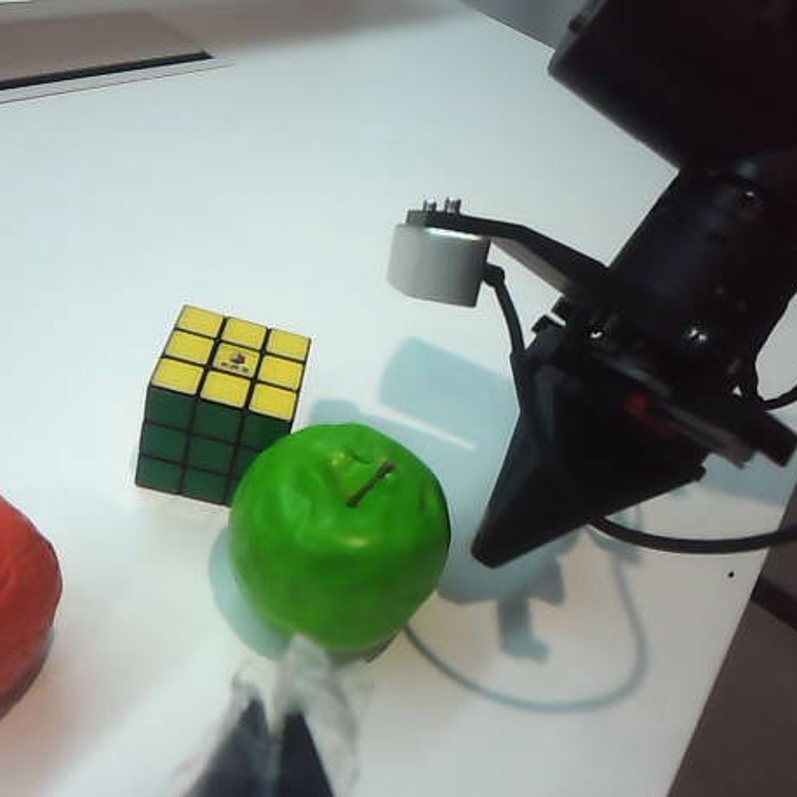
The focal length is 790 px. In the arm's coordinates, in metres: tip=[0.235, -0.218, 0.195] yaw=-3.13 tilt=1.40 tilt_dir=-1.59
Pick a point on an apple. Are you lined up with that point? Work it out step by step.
Apple: at (338, 522)
Spot straight below the gripper: below the picture
Error right in the picture ≈ 0.023 m
Error up in the picture ≈ 0.126 m
Picture right, in the arm's axes = (cos(yaw), sin(yaw)) = (cos(-3.13), sin(-3.13)) = (-1.000, -0.012)
Picture up, in the arm's axes = (-sin(yaw), cos(yaw)) = (0.012, -1.000)
Move = error right * picture right + error up * picture up = 0.023 * (-1.000, -0.012) + 0.126 * (0.012, -1.000) = (-0.021, -0.126) m
New position = tip + move = (0.235, -0.218) + (-0.021, -0.126) = (0.214, -0.344) m
Distance to move = sqrt((-0.021)^2 + (-0.126)^2) = 0.128 m
Lined up (within 0.02 m)? 0.128 >= 0.02, so no
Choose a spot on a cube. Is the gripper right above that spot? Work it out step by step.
Cube: at (225, 381)
Spot straight below the gripper: below the picture
Error right in the picture ≈ -0.022 m
Error up in the picture ≈ 0.197 m
Picture right, in the arm's axes = (cos(yaw), sin(yaw)) = (cos(-3.13), sin(-3.13)) = (-1.000, -0.012)
Picture up, in the arm's axes = (-sin(yaw), cos(yaw)) = (0.012, -1.000)
Move = error right * picture right + error up * picture up = -0.022 * (-1.000, -0.012) + 0.197 * (0.012, -1.000) = (0.024, -0.197) m
New position = tip + move = (0.235, -0.218) + (0.024, -0.197) = (0.259, -0.415) m
Distance to move = sqrt(0.024^2 + (-0.197)^2) = 0.198 m
Lined up (within 0.02 m)? 0.198 >= 0.02, so no
